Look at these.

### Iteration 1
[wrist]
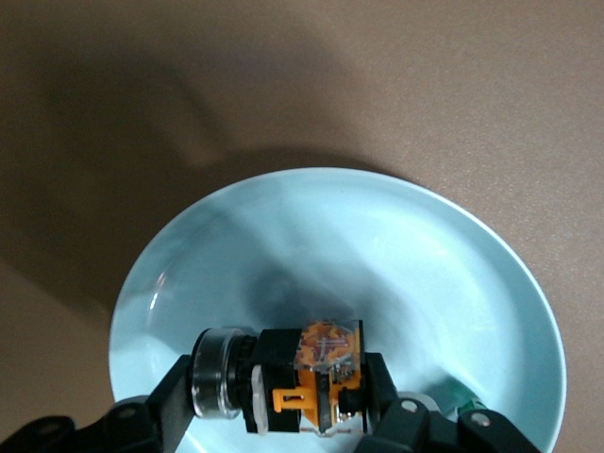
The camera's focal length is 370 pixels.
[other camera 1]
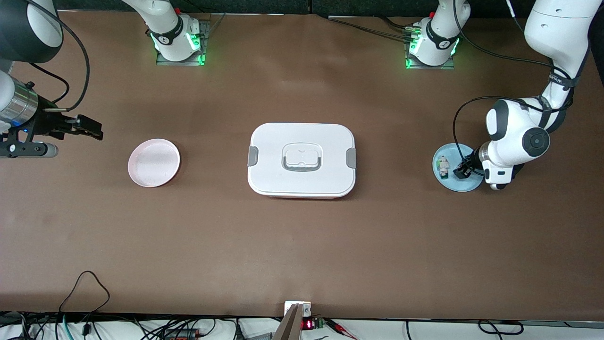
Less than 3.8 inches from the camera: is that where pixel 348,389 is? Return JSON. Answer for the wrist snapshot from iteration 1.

{"estimate": false}


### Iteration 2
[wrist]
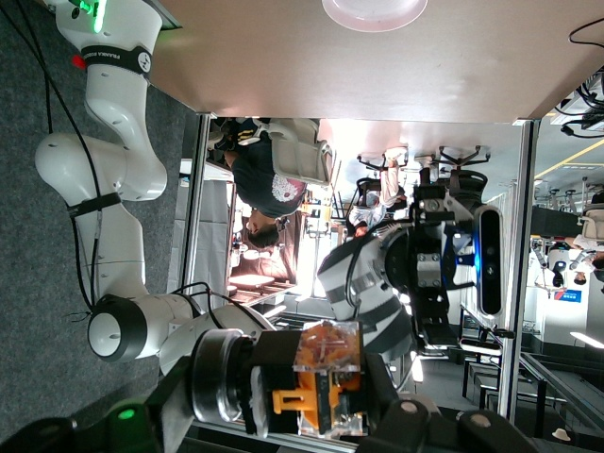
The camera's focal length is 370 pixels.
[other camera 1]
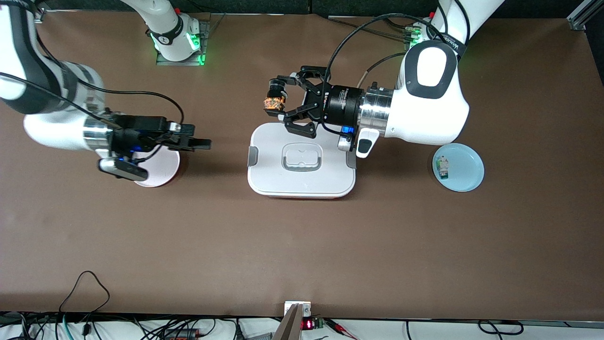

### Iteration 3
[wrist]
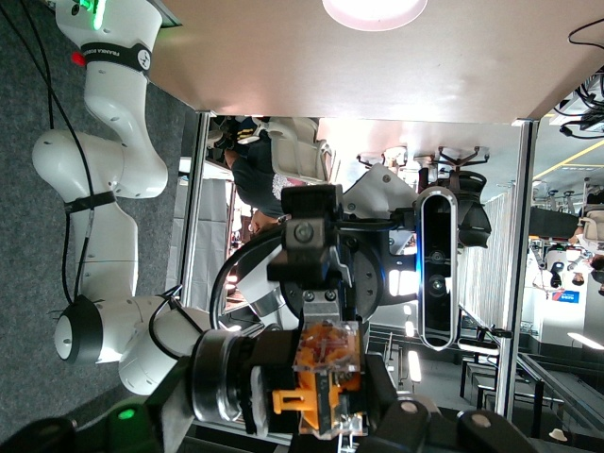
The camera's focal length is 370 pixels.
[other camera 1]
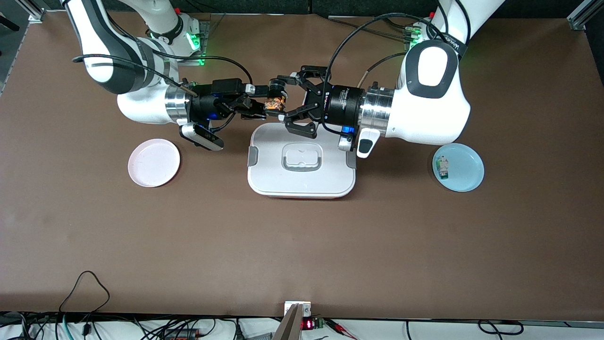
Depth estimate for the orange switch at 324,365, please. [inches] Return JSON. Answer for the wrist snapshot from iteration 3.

{"estimate_in": 5.2}

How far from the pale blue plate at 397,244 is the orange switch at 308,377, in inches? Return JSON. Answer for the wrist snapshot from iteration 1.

{"estimate_in": 2.4}

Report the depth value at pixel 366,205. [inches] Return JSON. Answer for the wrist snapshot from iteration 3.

{"estimate_in": 11.1}

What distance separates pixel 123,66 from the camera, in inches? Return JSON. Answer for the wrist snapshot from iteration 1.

{"estimate_in": 5.7}

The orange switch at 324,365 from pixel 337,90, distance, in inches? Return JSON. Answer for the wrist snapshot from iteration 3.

{"estimate_in": 42.7}

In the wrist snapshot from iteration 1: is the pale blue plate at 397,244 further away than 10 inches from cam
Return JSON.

{"estimate": false}

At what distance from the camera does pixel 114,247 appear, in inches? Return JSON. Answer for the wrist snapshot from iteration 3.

{"estimate_in": 23.7}

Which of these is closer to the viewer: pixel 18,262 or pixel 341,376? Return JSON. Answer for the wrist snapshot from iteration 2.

{"estimate": "pixel 341,376"}

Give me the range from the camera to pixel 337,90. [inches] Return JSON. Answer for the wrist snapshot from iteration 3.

{"estimate_in": 43.5}

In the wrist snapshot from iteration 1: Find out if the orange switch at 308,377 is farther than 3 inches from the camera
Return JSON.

{"estimate": true}

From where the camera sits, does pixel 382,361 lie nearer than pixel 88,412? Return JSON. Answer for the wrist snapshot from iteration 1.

{"estimate": true}

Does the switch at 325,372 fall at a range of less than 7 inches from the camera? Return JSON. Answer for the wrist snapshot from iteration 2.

{"estimate": true}

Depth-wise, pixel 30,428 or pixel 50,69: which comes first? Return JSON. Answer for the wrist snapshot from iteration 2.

{"estimate": "pixel 30,428"}

